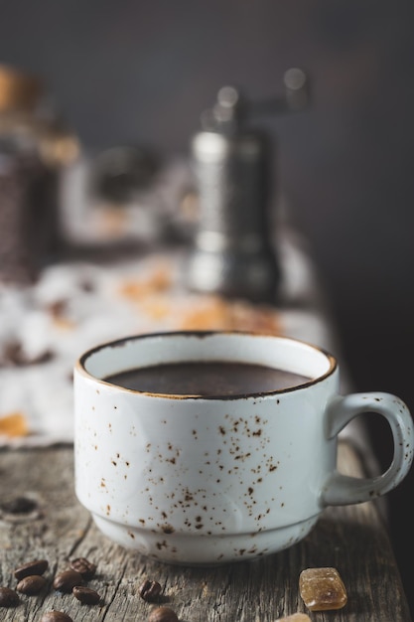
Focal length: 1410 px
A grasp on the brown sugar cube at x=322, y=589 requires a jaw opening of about 1.4 centimeters.
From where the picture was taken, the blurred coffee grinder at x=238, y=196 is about 84.4 centimeters away.
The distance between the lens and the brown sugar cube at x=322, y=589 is 42.7 centimeters.
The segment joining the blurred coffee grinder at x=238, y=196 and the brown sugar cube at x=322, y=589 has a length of 44.4 centimeters.
